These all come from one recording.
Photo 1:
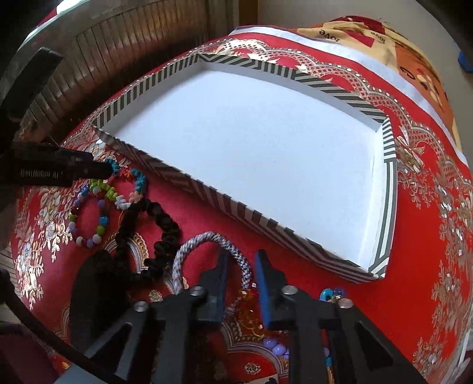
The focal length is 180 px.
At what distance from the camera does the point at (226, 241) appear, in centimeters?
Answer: The camera is 12.4 cm from the point at (226, 241).
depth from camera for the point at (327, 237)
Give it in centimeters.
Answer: It's about 13.5 cm away.
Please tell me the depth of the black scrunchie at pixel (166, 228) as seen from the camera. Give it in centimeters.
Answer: Its depth is about 13.3 cm.
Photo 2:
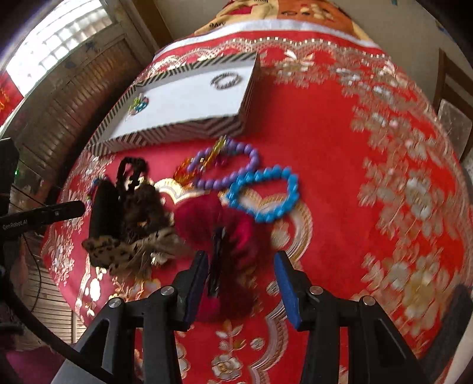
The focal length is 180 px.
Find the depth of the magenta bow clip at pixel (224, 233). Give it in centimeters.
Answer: I'd estimate 14.3 cm.
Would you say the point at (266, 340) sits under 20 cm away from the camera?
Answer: yes
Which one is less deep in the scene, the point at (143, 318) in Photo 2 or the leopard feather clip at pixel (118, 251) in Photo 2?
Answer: That's the point at (143, 318) in Photo 2.
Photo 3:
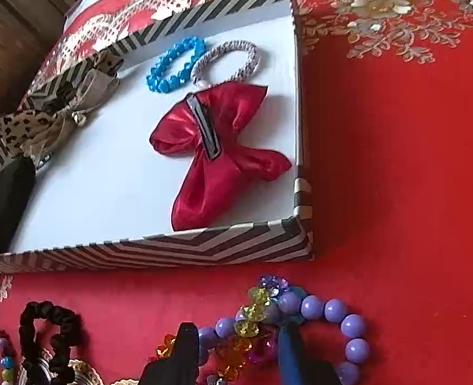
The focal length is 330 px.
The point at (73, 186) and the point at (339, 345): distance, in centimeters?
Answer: That's roughly 22.8 cm.
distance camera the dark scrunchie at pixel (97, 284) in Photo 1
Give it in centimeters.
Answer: The depth is 8.3 cm.
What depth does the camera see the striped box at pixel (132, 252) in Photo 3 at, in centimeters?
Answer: Around 14.8 cm.
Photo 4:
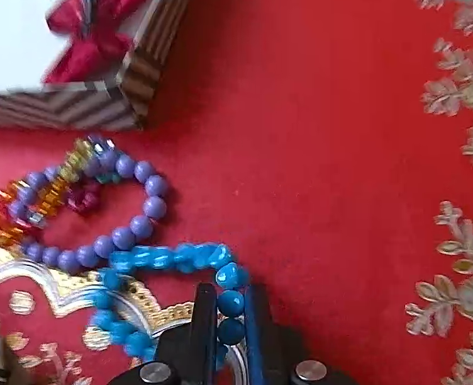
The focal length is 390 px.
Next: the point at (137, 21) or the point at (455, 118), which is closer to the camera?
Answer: It's the point at (455, 118).
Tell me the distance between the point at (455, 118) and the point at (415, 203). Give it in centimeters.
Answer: Roughly 5.4 cm.
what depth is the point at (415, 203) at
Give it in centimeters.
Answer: It's 15.4 cm away.
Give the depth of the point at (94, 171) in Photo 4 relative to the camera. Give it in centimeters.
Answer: Around 16.9 cm.
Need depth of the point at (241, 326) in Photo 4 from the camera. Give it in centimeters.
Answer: I'd estimate 12.1 cm.
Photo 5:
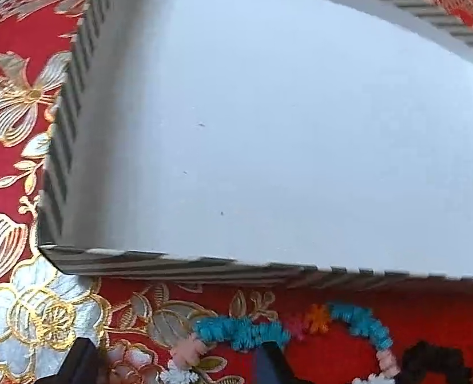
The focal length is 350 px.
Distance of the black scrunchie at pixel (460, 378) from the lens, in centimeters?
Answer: Somewhere near 13.0 cm.
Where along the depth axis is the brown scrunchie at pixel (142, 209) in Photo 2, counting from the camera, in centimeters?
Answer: Around 17.6 cm.
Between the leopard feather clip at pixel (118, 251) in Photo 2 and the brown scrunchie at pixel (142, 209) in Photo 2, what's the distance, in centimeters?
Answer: Approximately 5.2 cm.
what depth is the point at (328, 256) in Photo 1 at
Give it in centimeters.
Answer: The depth is 9.8 cm.
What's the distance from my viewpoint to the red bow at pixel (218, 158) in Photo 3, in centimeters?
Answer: 16.2 cm.
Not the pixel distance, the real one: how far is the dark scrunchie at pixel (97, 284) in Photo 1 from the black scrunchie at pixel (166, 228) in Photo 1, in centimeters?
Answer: Looks like 6.8 cm.
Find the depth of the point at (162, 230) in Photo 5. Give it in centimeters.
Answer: Roughly 13.6 cm from the viewpoint.
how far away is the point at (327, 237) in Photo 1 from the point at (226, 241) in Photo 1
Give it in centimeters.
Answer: Just about 8.1 cm.
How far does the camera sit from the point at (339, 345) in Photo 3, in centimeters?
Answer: Somewhere near 11.5 cm.
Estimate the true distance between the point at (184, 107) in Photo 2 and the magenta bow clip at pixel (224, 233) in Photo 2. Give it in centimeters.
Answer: The distance is about 24.7 cm.
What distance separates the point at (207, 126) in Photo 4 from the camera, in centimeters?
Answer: About 18.3 cm.
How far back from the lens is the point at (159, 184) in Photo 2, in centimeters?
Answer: 21.3 cm from the camera.
